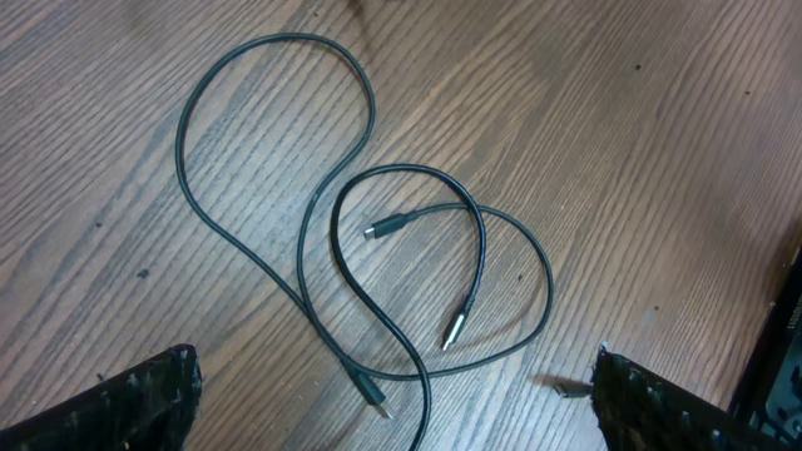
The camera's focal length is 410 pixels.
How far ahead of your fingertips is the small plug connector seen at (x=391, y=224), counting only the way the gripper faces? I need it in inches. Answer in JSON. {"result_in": 7.4}
